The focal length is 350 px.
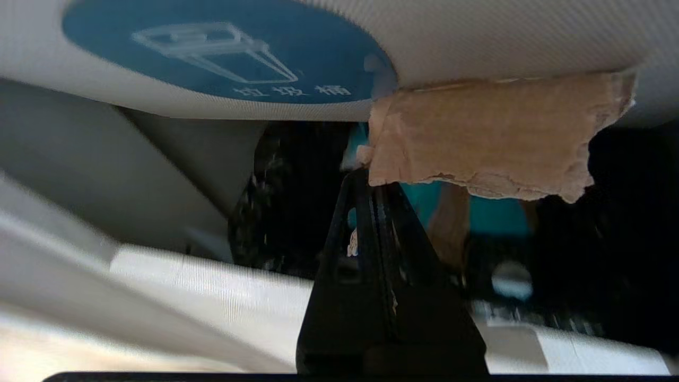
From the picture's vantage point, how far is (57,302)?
0.244 metres

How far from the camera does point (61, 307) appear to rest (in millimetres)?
246

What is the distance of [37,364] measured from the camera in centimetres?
28.6

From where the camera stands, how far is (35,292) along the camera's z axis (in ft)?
0.760

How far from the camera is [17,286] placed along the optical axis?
223 mm

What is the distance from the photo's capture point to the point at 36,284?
9.13 inches

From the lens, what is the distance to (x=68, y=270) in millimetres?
247
